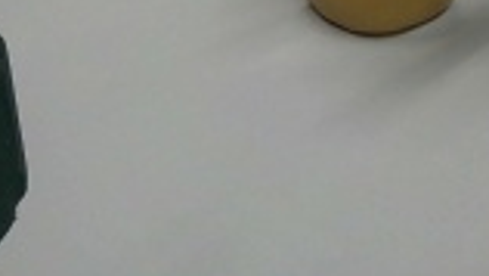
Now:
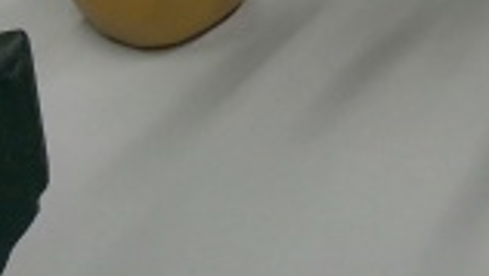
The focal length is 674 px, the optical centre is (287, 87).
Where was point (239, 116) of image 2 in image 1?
[443, 96]
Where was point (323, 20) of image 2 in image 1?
out of view
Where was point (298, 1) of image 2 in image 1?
out of view
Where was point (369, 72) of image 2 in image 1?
out of view
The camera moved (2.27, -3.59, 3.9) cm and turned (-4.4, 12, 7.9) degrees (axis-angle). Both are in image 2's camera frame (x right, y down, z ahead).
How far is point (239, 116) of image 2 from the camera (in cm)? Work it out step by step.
In image 1: (443, 96)
Lens distortion: small
Corrected for the turn = (443, 96) rotated by (4.4, -12, -7.9) degrees = (296, 33)
Disparity in y = 33 - 116 = -83 px
Pixels from centre = 33 - 87 = -54 px
Depth = (focal length * move down - pixels from centre * move ahead) / disparity = (674 * (-3.59) - (-54) * 3.9) / (-83) = (-2419.66 - (-210.6)) / (-83) = -2209.06 / (-83) = 26.6 cm
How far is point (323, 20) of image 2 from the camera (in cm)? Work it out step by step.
In image 1: out of view, so can't triangulate
Depth by eye: about 32.1 cm
